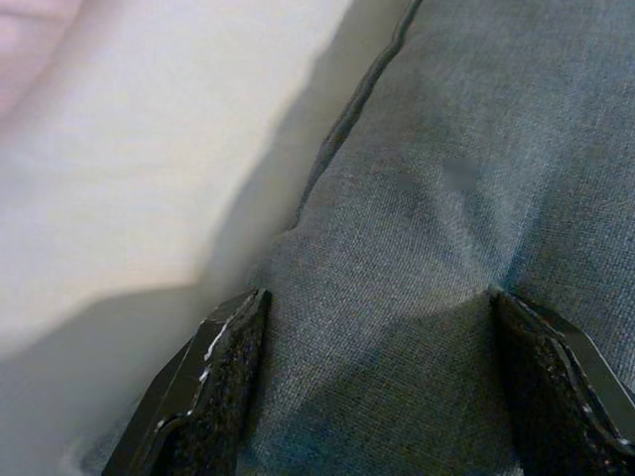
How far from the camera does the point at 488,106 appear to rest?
0.12 meters

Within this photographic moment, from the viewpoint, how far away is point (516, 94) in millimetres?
121

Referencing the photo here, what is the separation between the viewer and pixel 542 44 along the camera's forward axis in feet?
0.42

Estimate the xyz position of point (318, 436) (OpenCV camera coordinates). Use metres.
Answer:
(0.001, 0.044, 0.089)

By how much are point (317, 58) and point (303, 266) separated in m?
0.12

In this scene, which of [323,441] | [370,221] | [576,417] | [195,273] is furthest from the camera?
[195,273]

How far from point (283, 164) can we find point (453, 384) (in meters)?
0.10

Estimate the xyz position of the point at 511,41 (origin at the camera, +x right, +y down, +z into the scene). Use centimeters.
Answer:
(6.4, -6.4, 13.1)

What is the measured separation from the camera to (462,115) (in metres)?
0.12

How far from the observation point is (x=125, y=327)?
0.12 m

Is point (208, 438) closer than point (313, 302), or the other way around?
point (208, 438)

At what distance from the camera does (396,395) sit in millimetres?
92

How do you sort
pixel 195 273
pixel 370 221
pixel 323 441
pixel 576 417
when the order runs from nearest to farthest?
pixel 576 417 < pixel 323 441 < pixel 370 221 < pixel 195 273

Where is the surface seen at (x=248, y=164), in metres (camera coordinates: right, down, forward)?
(-0.025, -0.027, 0.154)

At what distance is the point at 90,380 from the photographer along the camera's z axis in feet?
0.36

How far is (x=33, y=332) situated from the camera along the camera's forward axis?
0.11 meters

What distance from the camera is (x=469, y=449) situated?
0.281 feet

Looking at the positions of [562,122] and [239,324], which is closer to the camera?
[239,324]

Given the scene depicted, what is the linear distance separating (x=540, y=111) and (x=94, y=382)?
148 millimetres

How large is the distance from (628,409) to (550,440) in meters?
0.01

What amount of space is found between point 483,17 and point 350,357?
0.12 metres

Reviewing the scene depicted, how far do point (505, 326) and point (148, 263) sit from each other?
102mm

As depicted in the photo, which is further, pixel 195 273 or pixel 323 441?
pixel 195 273
